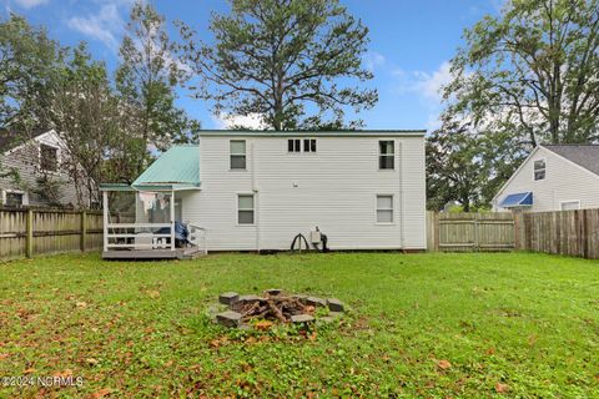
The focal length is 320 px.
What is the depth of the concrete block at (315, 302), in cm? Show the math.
Opposite edges: (305, 299), (326, 303)
Physical size ~ 30.4 cm
Apparent size = sqrt((326 - 305)**2 + (303 - 299)**2) = 21 px
Depth = focal length * physical size / apparent size = 320 * 30.4 / 21 = 463.2 cm
